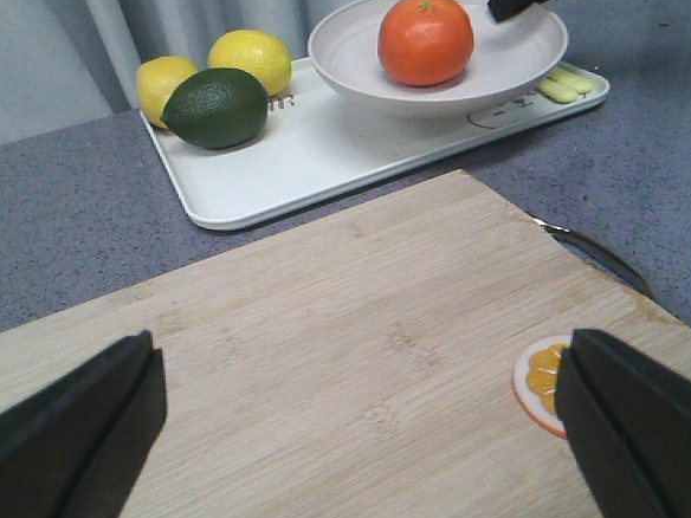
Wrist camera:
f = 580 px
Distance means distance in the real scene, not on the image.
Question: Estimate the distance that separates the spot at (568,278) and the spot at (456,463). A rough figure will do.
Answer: 13 centimeters

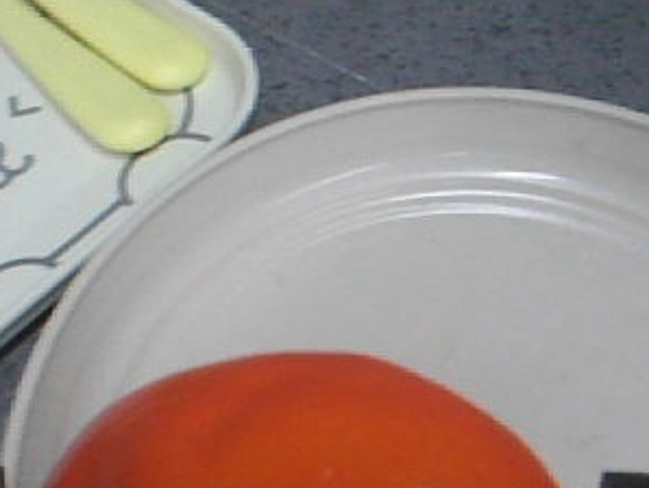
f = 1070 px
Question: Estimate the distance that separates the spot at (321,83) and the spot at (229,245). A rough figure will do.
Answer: 7 centimeters

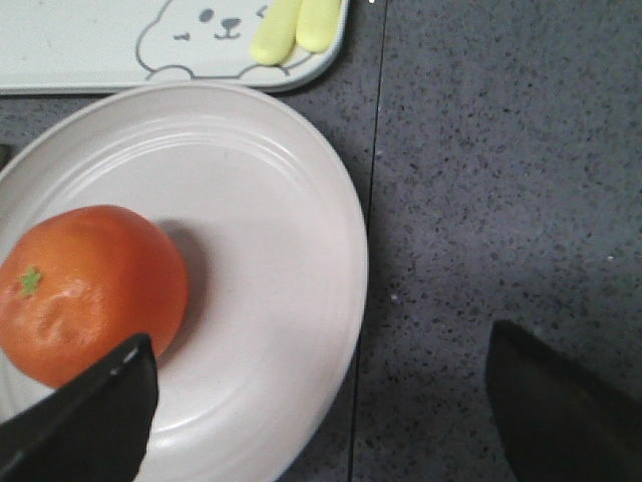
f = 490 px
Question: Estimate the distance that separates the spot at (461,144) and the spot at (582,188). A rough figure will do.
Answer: 5 centimeters

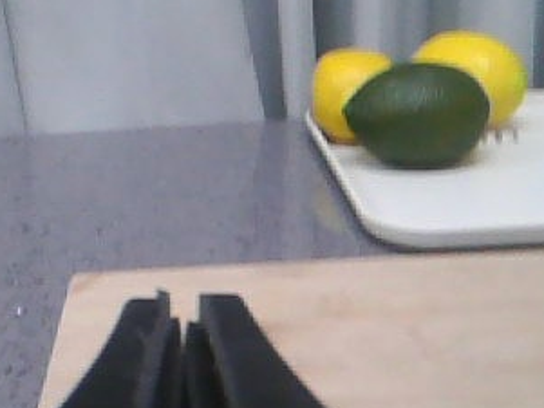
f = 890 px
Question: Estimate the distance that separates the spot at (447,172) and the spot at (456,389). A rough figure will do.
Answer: 27 centimeters

